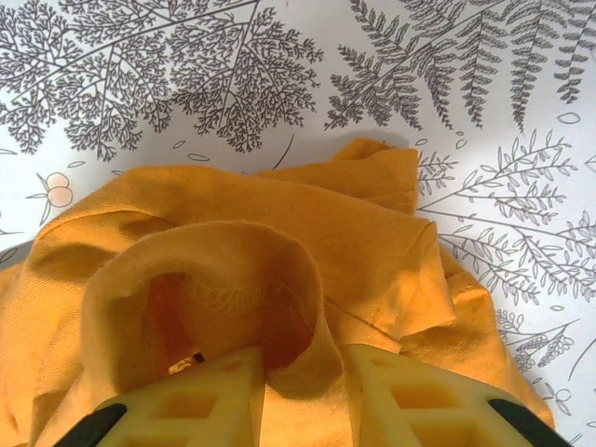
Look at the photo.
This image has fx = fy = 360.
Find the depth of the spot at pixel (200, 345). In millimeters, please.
90 mm

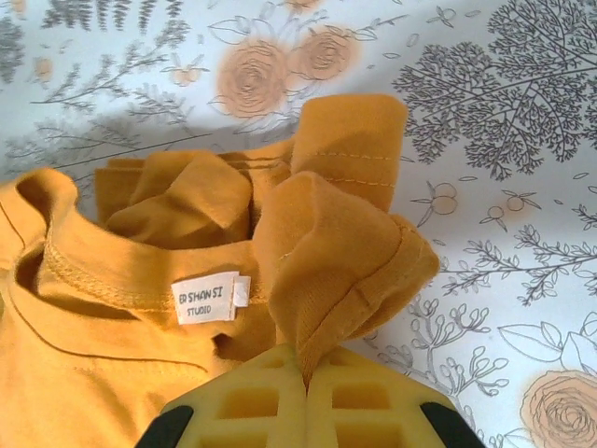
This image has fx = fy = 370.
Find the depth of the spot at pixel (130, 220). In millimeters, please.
155 mm

